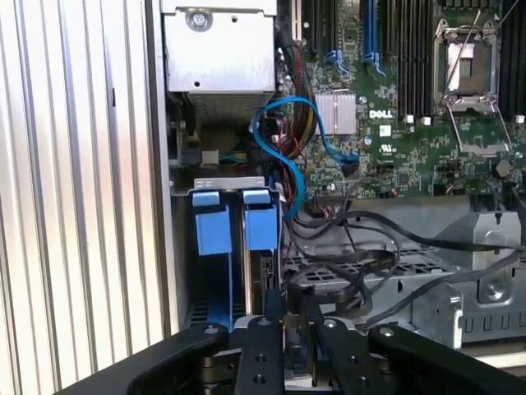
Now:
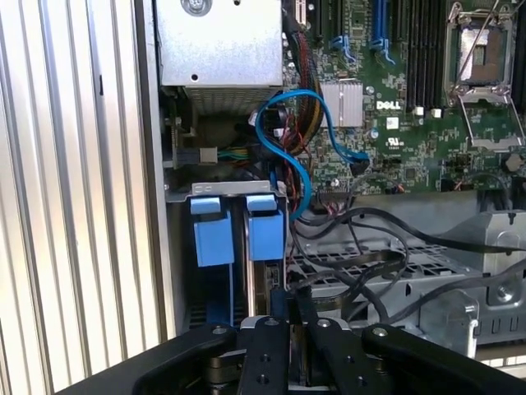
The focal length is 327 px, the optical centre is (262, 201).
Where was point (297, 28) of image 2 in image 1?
[292, 43]
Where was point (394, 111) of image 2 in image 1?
[386, 119]
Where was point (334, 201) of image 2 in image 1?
[330, 204]
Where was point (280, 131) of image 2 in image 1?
[277, 137]
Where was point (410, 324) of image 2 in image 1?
[403, 320]
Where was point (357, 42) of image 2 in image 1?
[350, 56]
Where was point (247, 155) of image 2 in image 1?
[246, 159]
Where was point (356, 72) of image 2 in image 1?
[349, 83]
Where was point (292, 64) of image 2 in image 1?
[289, 77]
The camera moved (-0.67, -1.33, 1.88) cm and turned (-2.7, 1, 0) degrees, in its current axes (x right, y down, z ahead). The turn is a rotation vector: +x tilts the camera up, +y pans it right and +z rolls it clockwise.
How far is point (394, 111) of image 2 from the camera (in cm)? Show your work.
Match in image 1: (386, 119)
Lens distortion: small
With the camera's turn undone = (386, 119) rotated by (2.7, -1, 0) degrees = (381, 103)
Disparity in x = 381 - 394 = -13 px
Pixels from centre = 381 - 262 = 119 px
Depth = (focal length * move right - pixels from centre * move ahead) / disparity = (327 * (-0.67) - 119 * 1.88) / (-13) = (-219.09 - 223.72) / (-13) = -442.81 / (-13) = 34.1 cm
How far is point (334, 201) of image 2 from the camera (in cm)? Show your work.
Match in image 1: (330, 204)
Lens distortion: small
With the camera's turn undone = (330, 204) rotated by (2.7, -1, 0) degrees = (324, 189)
Disparity in y = 189 - 201 = -12 px
Pixels from centre = 189 - 201 = -12 px
Depth = (focal length * move down - pixels from centre * move ahead) / disparity = (327 * (-1.33) - (-12) * 1.88) / (-12) = (-434.91 - (-22.56)) / (-12) = -412.35 / (-12) = 34.4 cm
